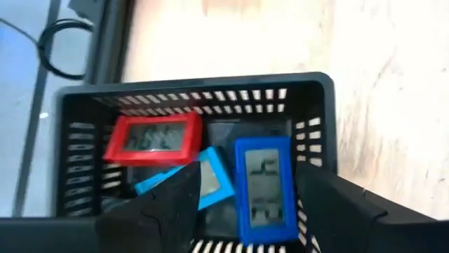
Q1. Imagine sliding the black tray near (x=308, y=105) to where the red rectangle near (x=152, y=138) is: how far left/right, up/down and forward/back does it go, by the camera's axes? I need it in inches.
A1. 3.5 to the left, then 0.7 down, then 1.2 forward

Q2. From the viewpoint of the camera, is the blue rectangle near (x=264, y=189) to the right or left of the red rectangle near (x=152, y=138)?
A2. right

Q3. Should the blue rectangle near (x=264, y=189) go down or up in the frame in order to reach the red rectangle near (x=152, y=138)?
A3. up

Q4. gripper goes 0.4 inches forward, fingertips short of the blue rectangle near (x=264, y=189)? Reply YES or NO.
A4. YES

